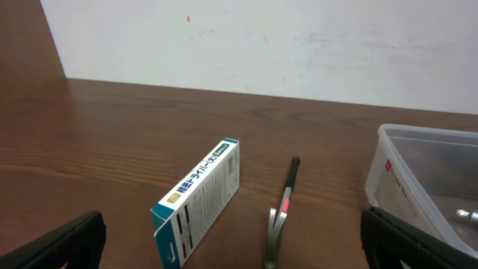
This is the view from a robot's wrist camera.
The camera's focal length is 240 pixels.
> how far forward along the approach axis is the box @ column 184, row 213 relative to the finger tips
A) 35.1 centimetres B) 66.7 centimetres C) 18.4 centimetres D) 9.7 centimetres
D) 9.7 centimetres
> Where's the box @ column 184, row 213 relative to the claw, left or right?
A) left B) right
A) left
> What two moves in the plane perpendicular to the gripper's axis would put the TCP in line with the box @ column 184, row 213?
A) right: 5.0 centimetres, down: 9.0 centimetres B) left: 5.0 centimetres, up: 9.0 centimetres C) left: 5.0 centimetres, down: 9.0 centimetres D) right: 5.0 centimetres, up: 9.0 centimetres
C) left: 5.0 centimetres, down: 9.0 centimetres
